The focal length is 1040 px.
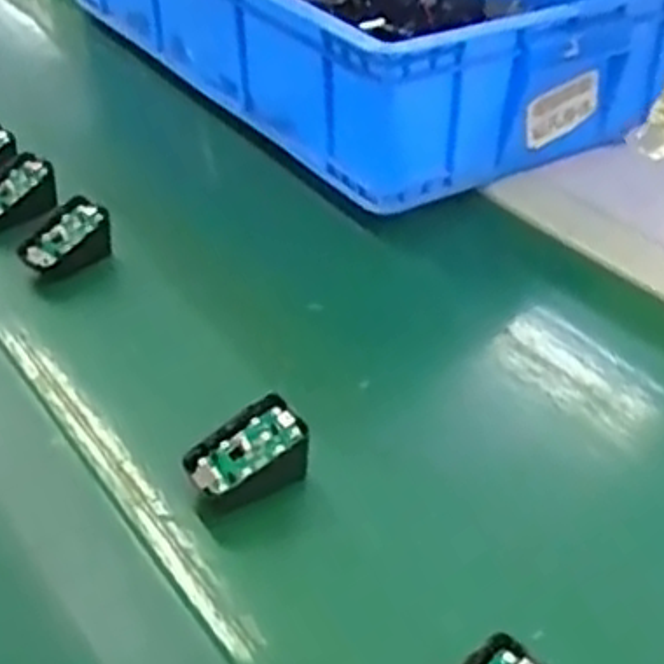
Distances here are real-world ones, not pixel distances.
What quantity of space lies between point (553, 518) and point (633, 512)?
0.050 meters

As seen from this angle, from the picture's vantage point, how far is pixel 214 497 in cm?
57.9

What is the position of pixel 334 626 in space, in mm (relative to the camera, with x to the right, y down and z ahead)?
(2, 187, 668)

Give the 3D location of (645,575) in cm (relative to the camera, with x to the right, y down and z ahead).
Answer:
(19.6, 15.2, 65.1)

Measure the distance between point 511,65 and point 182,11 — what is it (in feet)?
1.242

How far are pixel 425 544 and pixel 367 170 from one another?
1.020 feet

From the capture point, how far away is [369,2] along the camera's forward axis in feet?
3.619

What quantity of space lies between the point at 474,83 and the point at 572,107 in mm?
137

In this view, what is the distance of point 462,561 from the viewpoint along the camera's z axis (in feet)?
2.209

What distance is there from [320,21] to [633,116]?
0.312 m

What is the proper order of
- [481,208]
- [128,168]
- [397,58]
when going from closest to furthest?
[397,58] → [481,208] → [128,168]

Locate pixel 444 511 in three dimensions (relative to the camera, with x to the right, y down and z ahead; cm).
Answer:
(7.3, 11.6, 67.6)

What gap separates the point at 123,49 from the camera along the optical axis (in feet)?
4.222

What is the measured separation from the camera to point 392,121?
2.562ft

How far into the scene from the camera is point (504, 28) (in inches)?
31.39

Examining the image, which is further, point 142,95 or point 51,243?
point 142,95

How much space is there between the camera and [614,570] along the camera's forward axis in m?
0.656

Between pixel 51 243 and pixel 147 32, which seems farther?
pixel 147 32

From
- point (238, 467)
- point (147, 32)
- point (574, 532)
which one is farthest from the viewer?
point (147, 32)

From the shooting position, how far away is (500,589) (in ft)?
2.203

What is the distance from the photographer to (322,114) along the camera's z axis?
2.817 feet

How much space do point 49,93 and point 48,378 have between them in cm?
79.6
